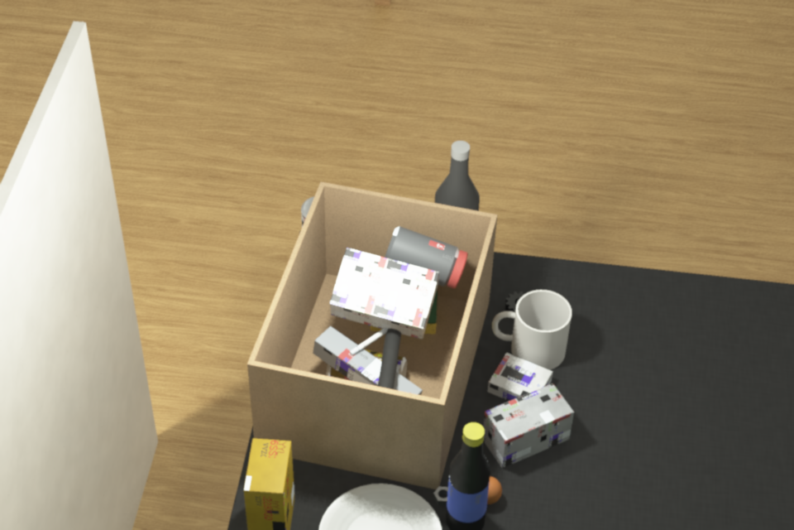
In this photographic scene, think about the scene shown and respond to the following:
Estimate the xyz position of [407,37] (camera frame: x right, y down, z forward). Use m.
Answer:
(0.030, -0.651, 4.223)

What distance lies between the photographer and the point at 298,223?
3717 millimetres

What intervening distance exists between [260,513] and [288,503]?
55mm

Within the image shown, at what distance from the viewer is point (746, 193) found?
12.526 ft

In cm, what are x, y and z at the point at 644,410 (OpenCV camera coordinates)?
(40.7, 23.8, 241.8)

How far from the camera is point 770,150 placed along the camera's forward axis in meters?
3.930

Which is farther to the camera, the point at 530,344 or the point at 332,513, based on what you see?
the point at 530,344

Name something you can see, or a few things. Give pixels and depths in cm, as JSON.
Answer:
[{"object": "mug", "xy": [539, 317], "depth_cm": 250.3}]

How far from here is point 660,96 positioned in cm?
407.0

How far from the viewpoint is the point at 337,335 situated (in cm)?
237.9

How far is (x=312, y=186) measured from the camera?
3.806 metres

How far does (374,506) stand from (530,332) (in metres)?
0.387

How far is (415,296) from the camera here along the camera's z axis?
7.681 ft

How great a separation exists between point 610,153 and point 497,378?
1.614 metres

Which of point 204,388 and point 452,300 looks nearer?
point 452,300

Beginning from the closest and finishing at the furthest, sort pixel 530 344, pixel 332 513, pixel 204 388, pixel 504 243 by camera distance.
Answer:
1. pixel 332 513
2. pixel 530 344
3. pixel 204 388
4. pixel 504 243

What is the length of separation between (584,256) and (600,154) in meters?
0.377

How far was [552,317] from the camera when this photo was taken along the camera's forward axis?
249.4cm
